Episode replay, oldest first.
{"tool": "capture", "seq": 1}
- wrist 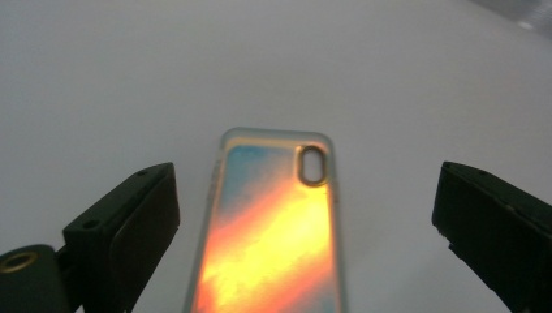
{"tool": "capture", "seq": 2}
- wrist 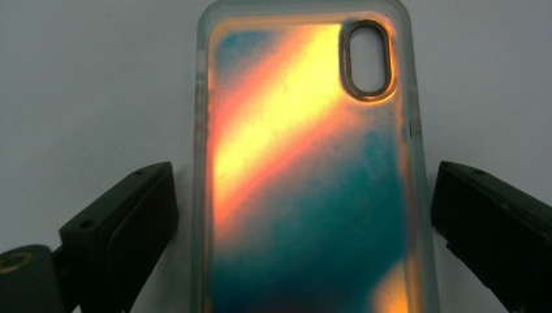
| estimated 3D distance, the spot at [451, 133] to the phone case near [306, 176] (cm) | 5.8 |
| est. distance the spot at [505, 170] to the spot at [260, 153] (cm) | 9.3 |
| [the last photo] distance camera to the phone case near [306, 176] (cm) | 10.9 |
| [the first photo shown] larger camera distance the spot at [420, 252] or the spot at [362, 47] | spot at [362, 47] |
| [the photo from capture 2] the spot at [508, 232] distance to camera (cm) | 6.4 |
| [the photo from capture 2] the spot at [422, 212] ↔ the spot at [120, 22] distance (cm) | 14.2 |
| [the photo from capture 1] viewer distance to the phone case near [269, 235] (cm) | 16.3 |
